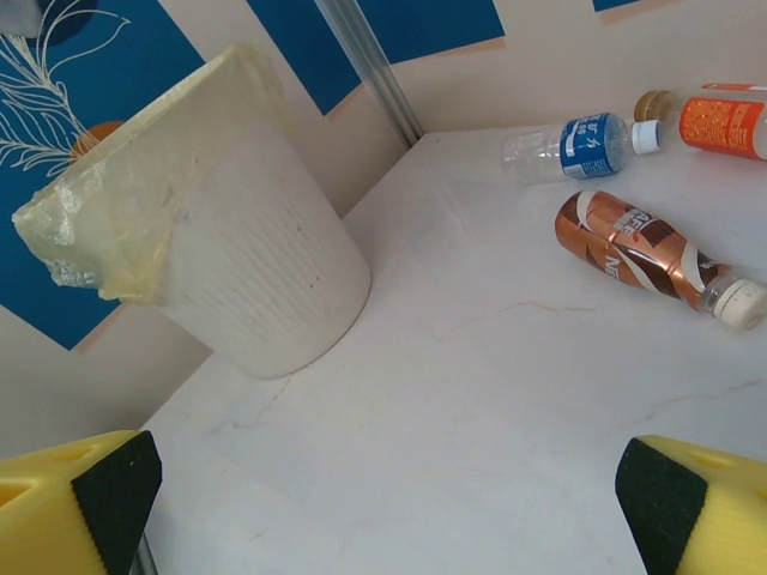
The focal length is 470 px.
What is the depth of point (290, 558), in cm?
38.4
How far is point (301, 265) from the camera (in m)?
0.496
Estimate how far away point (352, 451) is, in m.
0.430
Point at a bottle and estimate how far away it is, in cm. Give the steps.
Location: (629, 244)
Edge pixels: (649, 290), (678, 233)
Apparent span = √((678 - 649)² + (290 - 233)²) = 64 px
Physical span ≈ 4.6 cm
Distance = focal length · physical span / apparent span = 470 · 4.6 / 64 = 33.8 cm
